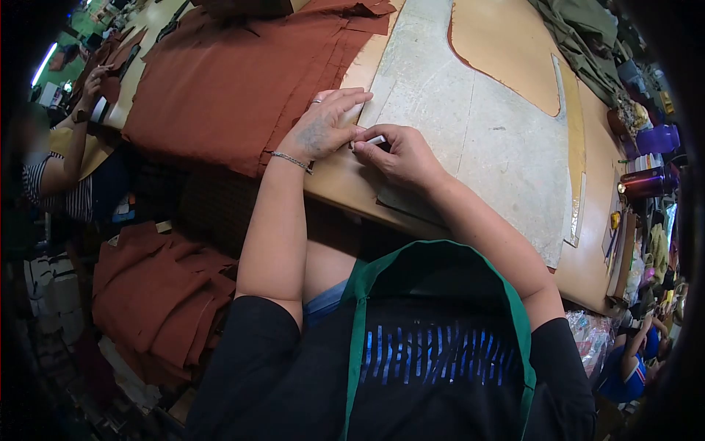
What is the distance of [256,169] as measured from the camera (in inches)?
11.51

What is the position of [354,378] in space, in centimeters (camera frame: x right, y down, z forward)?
(0.3, 10.9, 13.4)

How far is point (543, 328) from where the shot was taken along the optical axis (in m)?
0.158

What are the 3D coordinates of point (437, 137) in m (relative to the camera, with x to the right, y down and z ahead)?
(0.123, -0.122, 0.284)

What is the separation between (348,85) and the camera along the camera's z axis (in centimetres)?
29.1

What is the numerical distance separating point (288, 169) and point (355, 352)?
0.196 m

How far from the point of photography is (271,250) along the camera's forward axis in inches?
9.61

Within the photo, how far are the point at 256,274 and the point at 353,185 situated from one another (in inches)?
6.46

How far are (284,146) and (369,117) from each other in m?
0.126

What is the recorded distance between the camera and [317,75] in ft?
0.932

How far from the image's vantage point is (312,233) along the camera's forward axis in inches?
66.11

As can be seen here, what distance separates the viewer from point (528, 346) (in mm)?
138

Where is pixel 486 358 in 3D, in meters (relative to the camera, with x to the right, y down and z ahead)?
(0.117, 0.115, 0.144)

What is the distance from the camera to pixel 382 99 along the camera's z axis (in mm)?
285

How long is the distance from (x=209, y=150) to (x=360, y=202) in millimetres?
247

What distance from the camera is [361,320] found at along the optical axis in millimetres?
181
